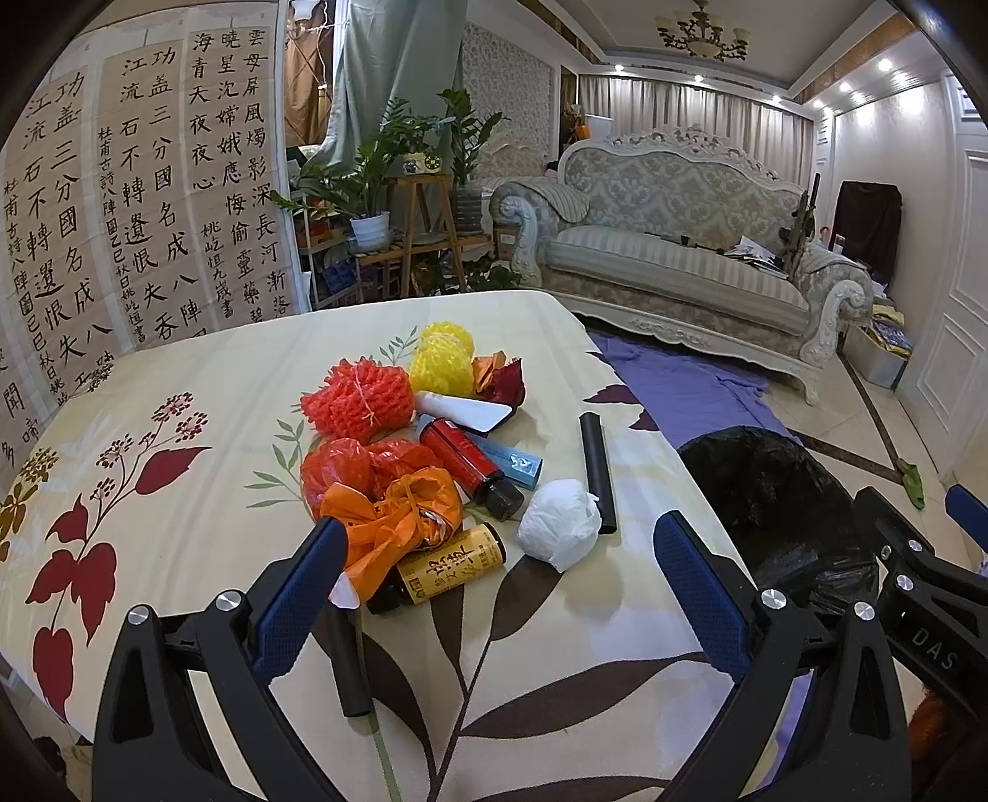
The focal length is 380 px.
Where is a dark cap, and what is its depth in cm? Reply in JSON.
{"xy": [503, 500], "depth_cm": 20.0}
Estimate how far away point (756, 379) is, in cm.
146.4
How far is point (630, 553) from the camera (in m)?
0.188
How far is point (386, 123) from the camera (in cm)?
104.2
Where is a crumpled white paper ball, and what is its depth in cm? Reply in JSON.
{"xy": [559, 525], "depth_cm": 17.1}
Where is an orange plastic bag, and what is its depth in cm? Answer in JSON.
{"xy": [395, 518], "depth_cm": 15.8}
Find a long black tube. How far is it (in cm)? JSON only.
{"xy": [597, 472], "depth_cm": 22.5}
